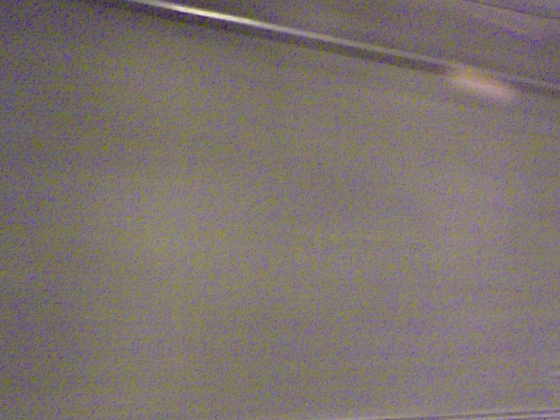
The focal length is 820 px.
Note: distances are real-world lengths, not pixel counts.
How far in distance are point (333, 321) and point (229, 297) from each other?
3.95 feet

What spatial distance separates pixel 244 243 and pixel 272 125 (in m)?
1.31

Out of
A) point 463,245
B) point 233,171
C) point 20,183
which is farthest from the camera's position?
point 463,245

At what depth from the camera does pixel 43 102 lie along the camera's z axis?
8999mm

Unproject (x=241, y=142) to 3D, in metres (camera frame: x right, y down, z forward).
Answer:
(-0.37, -0.69, 9.53)

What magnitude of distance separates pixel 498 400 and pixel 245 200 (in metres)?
3.96

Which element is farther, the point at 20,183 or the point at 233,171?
the point at 233,171

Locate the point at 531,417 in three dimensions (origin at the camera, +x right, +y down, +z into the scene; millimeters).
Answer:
(3154, 2531, 10000)

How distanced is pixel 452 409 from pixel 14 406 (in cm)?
476

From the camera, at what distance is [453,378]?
9.98m

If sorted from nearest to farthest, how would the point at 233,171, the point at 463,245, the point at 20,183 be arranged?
1. the point at 20,183
2. the point at 233,171
3. the point at 463,245

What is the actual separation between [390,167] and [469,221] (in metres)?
1.20

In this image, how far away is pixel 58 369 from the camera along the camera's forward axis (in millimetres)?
8765

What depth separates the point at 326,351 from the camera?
9.55 metres

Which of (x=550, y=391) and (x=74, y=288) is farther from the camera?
(x=550, y=391)

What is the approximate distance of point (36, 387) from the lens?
8.78m

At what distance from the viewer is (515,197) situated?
413 inches

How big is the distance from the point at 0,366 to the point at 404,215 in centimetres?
450

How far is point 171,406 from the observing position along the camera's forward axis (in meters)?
9.04

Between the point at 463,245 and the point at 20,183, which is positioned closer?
the point at 20,183

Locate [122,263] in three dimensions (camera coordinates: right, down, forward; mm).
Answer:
(-1534, 545, 9075)

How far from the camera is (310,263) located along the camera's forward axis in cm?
963

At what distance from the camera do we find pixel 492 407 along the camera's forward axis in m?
10.1
